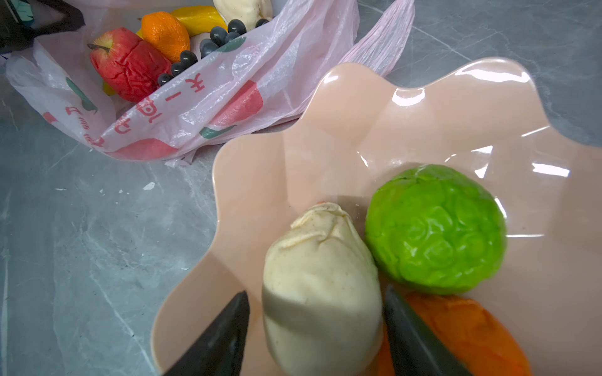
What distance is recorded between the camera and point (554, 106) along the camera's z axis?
0.578 ft

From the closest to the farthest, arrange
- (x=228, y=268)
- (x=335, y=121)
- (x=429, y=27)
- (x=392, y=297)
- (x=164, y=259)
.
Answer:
(x=392, y=297), (x=228, y=268), (x=335, y=121), (x=164, y=259), (x=429, y=27)

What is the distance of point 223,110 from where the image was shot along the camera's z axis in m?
0.169

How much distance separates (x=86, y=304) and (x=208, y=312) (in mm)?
168

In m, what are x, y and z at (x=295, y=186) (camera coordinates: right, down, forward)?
(-0.014, 0.003, 0.160)

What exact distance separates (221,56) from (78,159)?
0.260 metres

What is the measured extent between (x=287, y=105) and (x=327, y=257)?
0.131 meters

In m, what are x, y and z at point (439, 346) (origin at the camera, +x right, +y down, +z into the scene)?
(0.036, 0.044, 0.060)

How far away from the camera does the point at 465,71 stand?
0.433 ft

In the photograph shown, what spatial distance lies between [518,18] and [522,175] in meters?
0.203

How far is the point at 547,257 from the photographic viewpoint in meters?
0.115

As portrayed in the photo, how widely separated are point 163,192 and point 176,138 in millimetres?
76

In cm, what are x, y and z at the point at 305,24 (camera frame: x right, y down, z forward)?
(-0.6, -10.4, 14.8)

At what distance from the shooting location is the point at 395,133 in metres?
0.155

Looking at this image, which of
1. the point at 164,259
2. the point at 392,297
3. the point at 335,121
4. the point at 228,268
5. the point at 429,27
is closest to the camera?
the point at 392,297

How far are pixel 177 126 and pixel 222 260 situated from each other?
0.360 ft

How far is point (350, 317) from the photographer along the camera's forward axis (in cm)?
8.3

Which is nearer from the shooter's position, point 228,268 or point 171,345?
point 171,345

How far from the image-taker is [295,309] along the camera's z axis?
8.4cm

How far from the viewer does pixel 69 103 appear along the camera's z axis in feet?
0.538

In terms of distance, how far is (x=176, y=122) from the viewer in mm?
167

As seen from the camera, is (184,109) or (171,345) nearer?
(171,345)

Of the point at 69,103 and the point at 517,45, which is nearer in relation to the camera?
the point at 69,103
